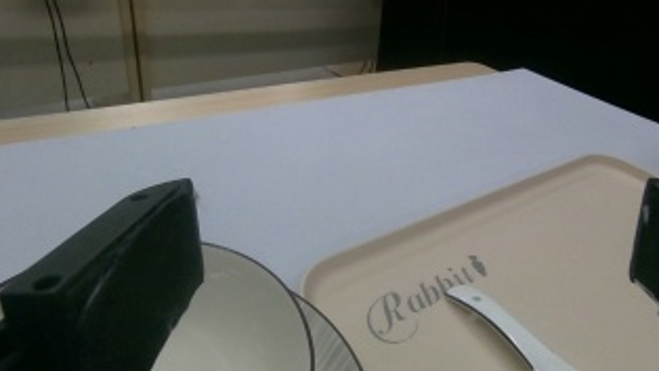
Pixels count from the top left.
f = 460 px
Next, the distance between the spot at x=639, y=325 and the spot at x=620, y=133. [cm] 34.1
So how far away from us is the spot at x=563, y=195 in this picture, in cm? 38.7
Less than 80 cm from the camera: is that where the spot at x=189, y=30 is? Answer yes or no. no
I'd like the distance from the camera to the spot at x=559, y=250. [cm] 32.2
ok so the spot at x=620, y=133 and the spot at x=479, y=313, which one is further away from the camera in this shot spot at x=620, y=133
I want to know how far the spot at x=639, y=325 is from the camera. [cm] 26.7
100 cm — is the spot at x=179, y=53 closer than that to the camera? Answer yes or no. no
